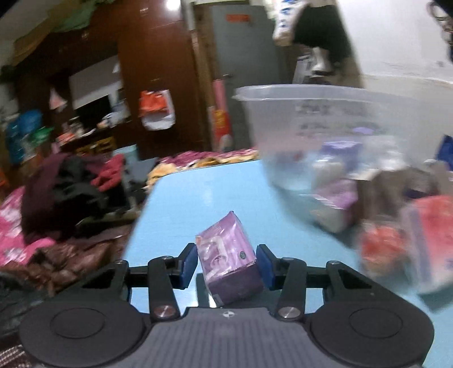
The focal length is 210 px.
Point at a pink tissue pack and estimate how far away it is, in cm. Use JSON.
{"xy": [225, 250], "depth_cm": 13.4}
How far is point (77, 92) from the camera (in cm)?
227.1
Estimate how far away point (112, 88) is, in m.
2.323
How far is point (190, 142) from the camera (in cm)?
228.6
